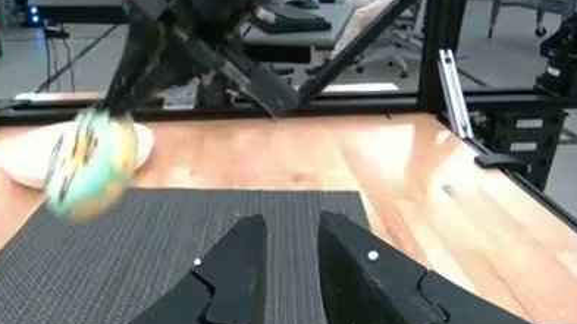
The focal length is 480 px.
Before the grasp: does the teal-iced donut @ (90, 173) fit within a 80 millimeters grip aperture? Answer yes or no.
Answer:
yes
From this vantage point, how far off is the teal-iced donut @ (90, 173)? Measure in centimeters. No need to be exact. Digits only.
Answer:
30
